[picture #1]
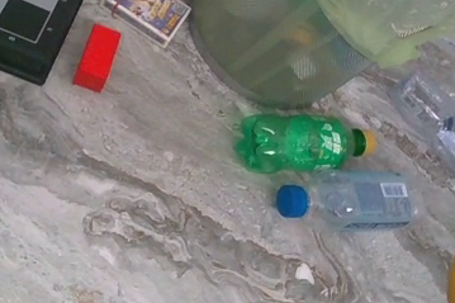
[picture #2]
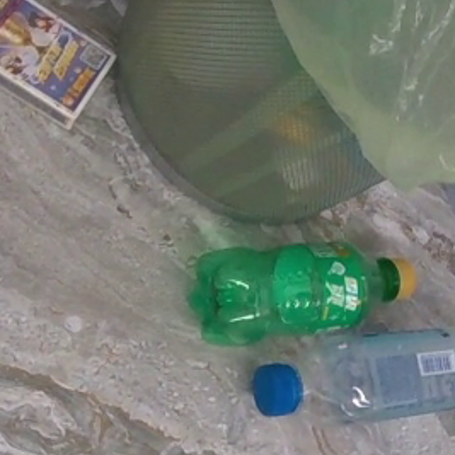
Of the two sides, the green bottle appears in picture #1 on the right.
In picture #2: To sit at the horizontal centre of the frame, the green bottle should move left.
